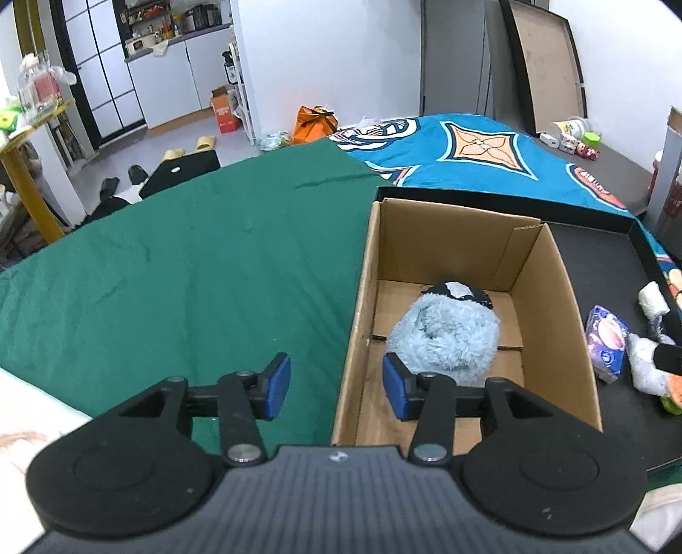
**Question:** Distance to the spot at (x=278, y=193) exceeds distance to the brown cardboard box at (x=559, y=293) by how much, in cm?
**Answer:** Roughly 27.9 cm.

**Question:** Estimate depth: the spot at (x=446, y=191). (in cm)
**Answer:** Roughly 37.1 cm.

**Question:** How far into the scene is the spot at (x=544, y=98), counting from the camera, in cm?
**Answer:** Roughly 61.2 cm.

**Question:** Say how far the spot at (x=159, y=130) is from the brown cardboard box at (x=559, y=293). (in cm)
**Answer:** Roughly 278.3 cm.

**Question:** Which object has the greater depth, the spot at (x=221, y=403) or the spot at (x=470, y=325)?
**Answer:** The spot at (x=470, y=325).

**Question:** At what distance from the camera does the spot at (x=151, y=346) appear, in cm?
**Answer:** Roughly 30.5 cm.

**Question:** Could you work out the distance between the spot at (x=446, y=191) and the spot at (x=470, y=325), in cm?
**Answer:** Roughly 23.4 cm.

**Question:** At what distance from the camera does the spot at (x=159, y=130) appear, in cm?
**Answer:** Roughly 207.7 cm.

